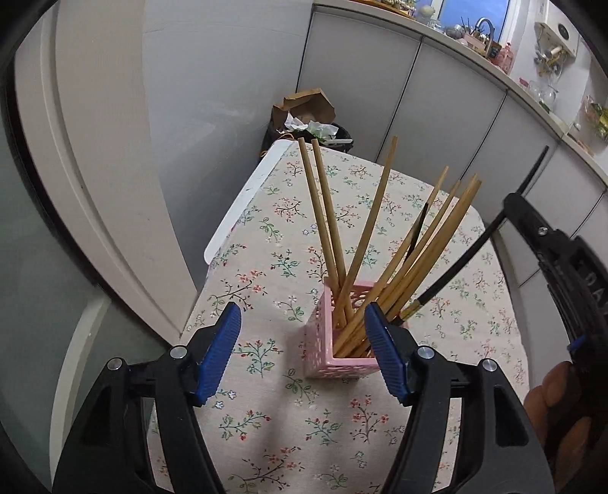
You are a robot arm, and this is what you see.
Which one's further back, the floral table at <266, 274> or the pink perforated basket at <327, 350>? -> the floral table
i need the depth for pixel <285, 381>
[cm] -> 22.4 centimeters
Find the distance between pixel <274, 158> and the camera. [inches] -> 18.8 inches
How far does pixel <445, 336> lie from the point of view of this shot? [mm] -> 292 millimeters
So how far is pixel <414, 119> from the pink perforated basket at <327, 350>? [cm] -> 91.9 centimeters
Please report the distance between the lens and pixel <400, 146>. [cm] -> 84.6 centimeters
